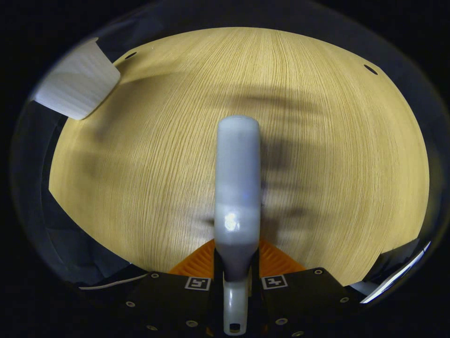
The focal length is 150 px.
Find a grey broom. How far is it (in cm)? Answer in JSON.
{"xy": [237, 178], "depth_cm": 10.0}
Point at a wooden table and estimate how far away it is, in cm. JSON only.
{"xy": [333, 155], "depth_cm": 13.9}
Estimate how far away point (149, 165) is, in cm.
16.3
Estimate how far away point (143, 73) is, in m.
0.20
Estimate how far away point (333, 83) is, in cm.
15.2
